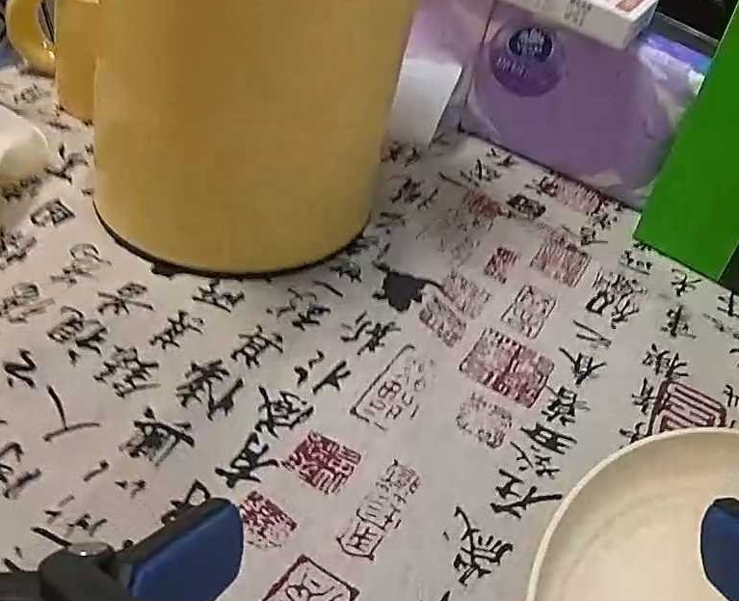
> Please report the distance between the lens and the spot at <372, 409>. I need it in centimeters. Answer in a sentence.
The camera is separated from the spot at <372, 409> by 27.1cm.
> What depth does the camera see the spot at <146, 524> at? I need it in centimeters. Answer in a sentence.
In this image, the depth of the spot at <146, 524> is roughly 21.7cm.
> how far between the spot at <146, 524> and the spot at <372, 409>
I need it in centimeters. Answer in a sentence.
The distance separating the spot at <146, 524> and the spot at <372, 409> is roughly 9.6cm.
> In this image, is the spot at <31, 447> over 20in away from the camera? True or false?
false
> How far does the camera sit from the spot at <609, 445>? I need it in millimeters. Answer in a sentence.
Measured from the camera, the spot at <609, 445> is 280mm away.
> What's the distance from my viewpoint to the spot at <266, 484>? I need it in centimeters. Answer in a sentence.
In this image, the depth of the spot at <266, 484> is roughly 23.9cm.
